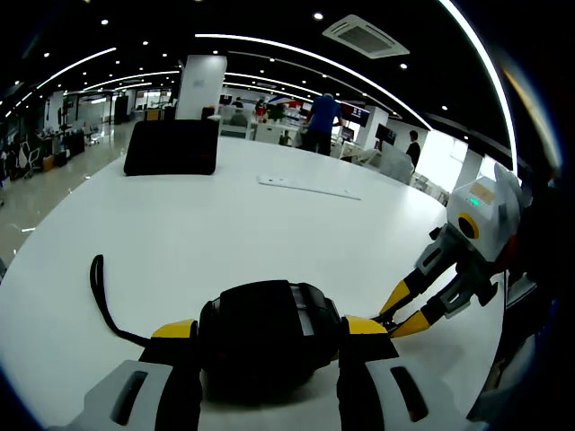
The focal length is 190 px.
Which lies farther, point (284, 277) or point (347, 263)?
point (347, 263)

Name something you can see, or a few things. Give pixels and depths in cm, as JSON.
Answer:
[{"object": "black tape measure case", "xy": [265, 359], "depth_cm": 7.3}]

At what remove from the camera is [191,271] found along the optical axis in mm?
184

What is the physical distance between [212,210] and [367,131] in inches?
254.97

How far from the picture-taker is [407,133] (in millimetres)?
4713

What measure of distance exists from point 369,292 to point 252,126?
3154 mm

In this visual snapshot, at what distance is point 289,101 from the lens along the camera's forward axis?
17.351 feet

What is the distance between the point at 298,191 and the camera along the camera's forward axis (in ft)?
1.42

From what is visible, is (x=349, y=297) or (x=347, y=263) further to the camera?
(x=347, y=263)

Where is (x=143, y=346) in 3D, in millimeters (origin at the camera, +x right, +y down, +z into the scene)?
(-106, 93, 104)

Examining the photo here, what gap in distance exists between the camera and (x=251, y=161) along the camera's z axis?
562 millimetres

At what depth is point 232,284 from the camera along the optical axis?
185 mm

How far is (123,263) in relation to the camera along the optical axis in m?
0.16

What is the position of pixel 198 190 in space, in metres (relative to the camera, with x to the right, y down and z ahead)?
(-0.146, -0.072, 0.331)

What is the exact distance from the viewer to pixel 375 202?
1.734 ft

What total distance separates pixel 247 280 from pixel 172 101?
6065 millimetres

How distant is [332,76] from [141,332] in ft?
18.18

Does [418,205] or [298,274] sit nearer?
[298,274]
